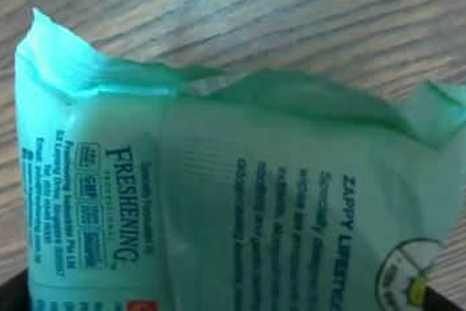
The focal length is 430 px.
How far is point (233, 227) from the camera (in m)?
0.064
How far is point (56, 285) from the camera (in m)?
0.067
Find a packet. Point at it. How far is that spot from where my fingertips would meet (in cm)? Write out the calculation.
Where the fingertips would meet: at (221, 283), depth ≈ 9.5 cm
Packet: at (244, 198), depth ≈ 6.2 cm
Forward = object depth - fingertip depth = 6.2 - 9.5 = -3.3 cm
Right of the fingertips ≈ 0.4 cm
Down from the fingertips ≈ -2.4 cm
Total distance = √(forward² + right² + down²) = √((-3.3)² + 0.4² + (-2.4)²) = 4.1 cm
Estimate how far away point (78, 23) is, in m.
0.171
